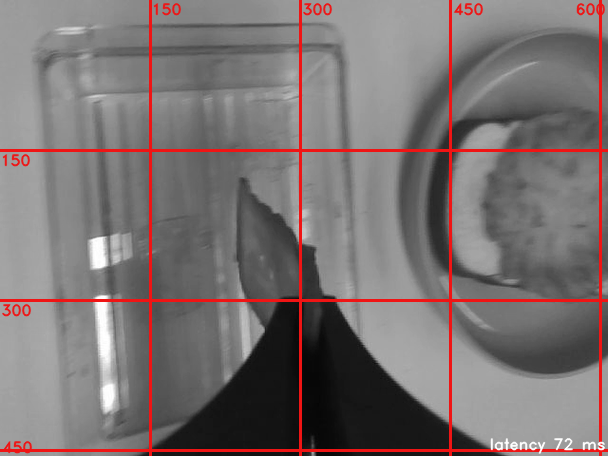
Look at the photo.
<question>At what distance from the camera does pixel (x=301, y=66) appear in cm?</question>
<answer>About 23.8 centimetres.</answer>
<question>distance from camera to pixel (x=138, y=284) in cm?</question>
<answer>About 24.5 centimetres.</answer>
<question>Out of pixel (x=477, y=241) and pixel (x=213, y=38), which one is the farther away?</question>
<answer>Pixel (x=477, y=241).</answer>
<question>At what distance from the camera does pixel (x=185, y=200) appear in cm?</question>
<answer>About 25.2 centimetres.</answer>
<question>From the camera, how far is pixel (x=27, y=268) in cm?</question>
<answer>About 23.1 centimetres.</answer>
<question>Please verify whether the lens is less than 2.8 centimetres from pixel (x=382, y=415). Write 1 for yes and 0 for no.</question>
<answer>0</answer>
